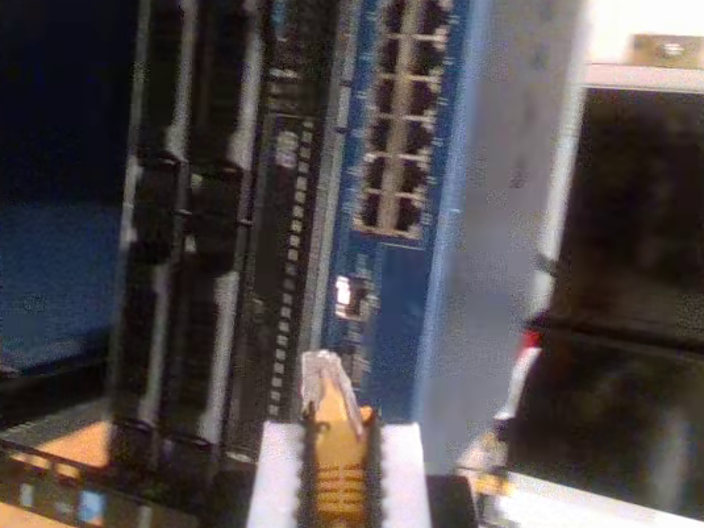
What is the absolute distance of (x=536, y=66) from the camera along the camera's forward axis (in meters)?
0.40

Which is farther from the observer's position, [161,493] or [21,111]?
[21,111]

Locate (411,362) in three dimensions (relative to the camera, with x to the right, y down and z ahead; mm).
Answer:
(23, 38, 307)

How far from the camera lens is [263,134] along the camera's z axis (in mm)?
308

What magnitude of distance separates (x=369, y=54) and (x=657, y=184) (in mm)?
2267

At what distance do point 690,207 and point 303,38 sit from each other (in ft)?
7.44

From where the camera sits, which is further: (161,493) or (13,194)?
(13,194)

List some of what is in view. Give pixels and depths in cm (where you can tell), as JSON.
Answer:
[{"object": "cable", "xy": [337, 464]}, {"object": "blue switch", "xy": [399, 128], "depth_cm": 30.0}, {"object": "small clear plug", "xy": [319, 375]}]

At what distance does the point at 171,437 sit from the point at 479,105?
7.22 inches

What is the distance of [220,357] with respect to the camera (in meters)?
0.32

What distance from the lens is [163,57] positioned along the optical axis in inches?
12.62

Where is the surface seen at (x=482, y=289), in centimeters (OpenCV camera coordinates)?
(6.1, 1.2, 37.6)

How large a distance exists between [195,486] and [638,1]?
267.7 cm

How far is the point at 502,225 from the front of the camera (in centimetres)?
39.2

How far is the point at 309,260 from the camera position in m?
0.31

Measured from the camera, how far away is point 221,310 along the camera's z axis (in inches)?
12.51

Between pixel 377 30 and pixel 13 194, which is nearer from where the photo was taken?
pixel 377 30

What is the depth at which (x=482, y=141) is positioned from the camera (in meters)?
0.33
